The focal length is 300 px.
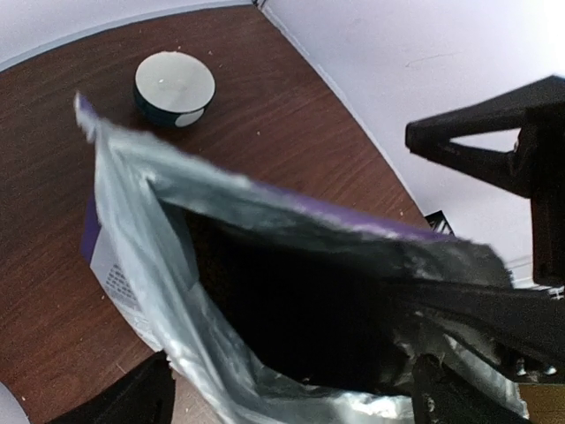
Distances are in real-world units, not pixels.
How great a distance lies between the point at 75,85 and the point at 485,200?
0.819m

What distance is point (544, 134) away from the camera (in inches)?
3.59

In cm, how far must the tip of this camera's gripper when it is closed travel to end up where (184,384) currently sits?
27.4

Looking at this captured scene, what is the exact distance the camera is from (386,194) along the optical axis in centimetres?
58.4

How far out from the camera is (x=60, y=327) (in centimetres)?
24.4

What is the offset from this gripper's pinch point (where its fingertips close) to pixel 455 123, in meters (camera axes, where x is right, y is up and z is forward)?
(0.067, 0.093, 0.012)

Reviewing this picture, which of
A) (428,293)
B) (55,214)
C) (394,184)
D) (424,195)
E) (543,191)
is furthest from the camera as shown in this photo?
(424,195)

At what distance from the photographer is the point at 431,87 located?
526mm

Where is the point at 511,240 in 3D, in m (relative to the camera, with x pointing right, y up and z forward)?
(0.534, -0.048, 0.581)

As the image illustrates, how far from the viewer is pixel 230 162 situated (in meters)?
0.421

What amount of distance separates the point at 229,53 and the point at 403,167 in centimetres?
46.5

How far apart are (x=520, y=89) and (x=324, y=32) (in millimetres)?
632

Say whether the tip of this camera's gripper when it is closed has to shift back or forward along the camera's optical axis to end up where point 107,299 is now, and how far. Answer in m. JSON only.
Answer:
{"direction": "forward", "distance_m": 0.191}

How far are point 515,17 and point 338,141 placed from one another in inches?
17.06

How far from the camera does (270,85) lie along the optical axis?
1.695 ft

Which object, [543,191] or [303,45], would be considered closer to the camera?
[543,191]

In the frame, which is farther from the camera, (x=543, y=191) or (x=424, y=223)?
(x=424, y=223)

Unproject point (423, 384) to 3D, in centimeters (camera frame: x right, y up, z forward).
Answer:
(4.1, -5.1, 7.6)

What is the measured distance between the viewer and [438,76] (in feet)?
1.650

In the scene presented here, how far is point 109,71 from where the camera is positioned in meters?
0.359

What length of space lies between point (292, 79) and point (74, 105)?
0.407 metres

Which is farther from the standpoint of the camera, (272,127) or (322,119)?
(322,119)

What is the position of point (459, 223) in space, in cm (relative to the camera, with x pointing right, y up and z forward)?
(41.9, -0.6, 65.5)

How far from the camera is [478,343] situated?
0.297 feet

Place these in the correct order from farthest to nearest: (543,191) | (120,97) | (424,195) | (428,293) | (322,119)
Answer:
(424,195)
(322,119)
(120,97)
(543,191)
(428,293)

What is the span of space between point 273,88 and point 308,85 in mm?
96

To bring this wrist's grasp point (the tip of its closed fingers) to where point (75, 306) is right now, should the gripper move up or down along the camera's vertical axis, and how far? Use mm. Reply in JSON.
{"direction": "down", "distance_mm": 42}
